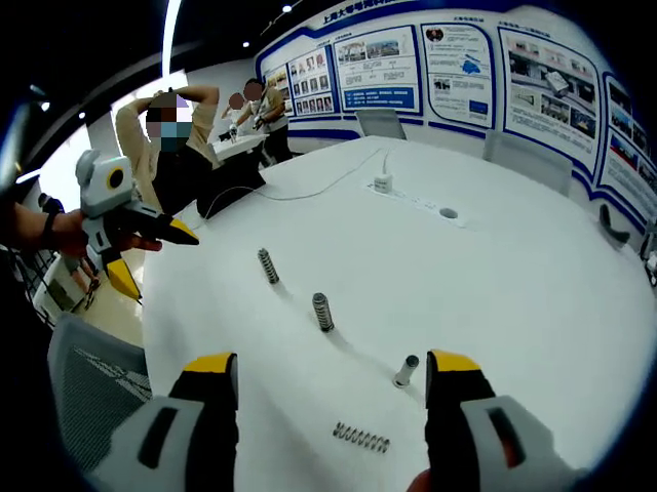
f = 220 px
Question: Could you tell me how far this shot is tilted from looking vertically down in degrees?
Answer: 52

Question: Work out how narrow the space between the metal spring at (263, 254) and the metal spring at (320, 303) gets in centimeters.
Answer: 10

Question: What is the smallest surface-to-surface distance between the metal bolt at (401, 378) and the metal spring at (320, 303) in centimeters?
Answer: 9

